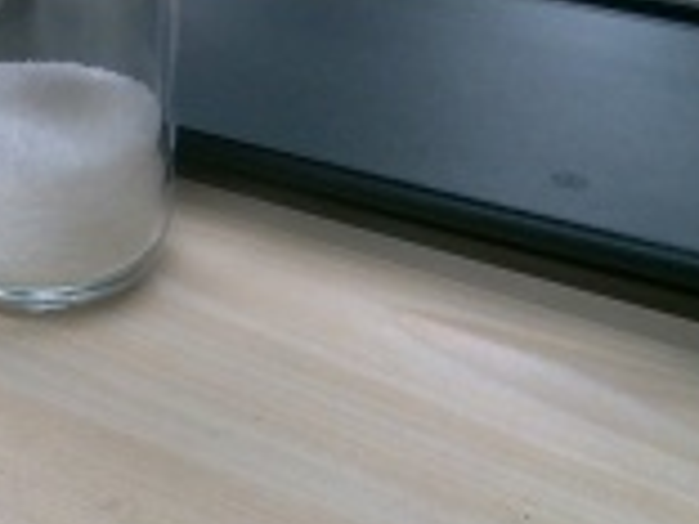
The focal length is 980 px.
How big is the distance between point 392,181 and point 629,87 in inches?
4.72

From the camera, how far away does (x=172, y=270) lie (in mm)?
232

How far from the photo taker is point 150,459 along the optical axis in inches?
7.05

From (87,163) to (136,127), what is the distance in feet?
0.043

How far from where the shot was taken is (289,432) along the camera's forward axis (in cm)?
19.1

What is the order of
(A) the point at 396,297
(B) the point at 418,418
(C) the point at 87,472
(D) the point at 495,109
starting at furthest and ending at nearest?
(D) the point at 495,109, (A) the point at 396,297, (B) the point at 418,418, (C) the point at 87,472

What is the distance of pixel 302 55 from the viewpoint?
0.330 meters

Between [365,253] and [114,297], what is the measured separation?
0.214 ft

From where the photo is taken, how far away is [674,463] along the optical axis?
0.198 m

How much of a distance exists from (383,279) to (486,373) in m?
0.038

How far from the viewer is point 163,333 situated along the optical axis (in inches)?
8.34

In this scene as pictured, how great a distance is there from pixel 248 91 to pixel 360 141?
1.78 inches

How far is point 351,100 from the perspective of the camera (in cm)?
30.3

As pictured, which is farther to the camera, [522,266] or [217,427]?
[522,266]

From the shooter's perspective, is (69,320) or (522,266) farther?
(522,266)

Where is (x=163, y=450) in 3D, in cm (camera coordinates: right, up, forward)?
(-3.6, -3.6, 18.2)

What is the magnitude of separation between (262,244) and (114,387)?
0.066 meters

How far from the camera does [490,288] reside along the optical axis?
24.2 centimetres

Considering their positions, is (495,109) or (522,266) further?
(495,109)

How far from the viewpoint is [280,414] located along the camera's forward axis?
19.4 centimetres

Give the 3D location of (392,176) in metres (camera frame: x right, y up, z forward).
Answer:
(0.010, 0.023, 0.264)

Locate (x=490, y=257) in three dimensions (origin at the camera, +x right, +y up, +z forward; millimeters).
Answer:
(34, 1, 254)

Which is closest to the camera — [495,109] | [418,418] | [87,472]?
[87,472]
